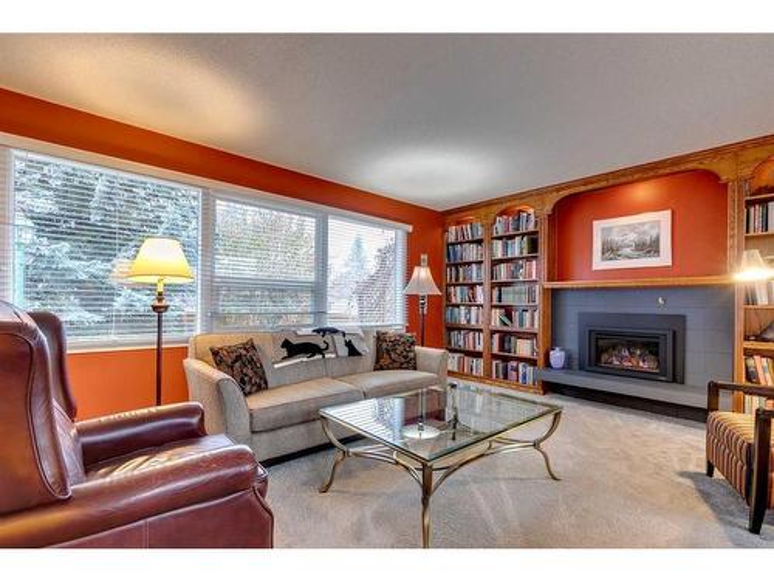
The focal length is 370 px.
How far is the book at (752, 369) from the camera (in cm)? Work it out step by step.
Endpoints: (748, 356), (753, 383)
Real span ≈ 21.6 cm
Apparent span = sqrt((753 - 748)^2 + (383 - 356)^2) = 27 px
Depth = focal length * real span / apparent span = 370 * 21.6 / 27 = 296.0 cm
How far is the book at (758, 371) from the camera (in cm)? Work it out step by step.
Endpoints: (757, 355), (762, 385)
Real span ≈ 23.5 cm
Apparent span = sqrt((762 - 757)^2 + (385 - 355)^2) = 30 px
Depth = focal length * real span / apparent span = 370 * 23.5 / 30 = 289.8 cm
